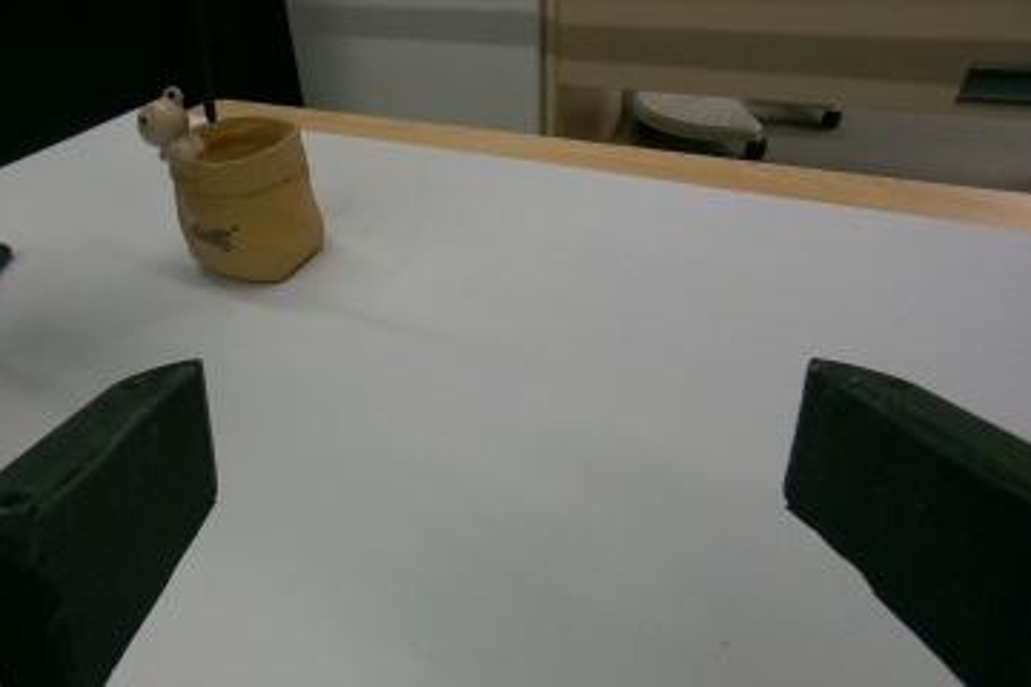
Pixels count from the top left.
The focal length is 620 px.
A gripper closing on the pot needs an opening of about 3.0 inches.
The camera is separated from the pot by 13.2 inches.
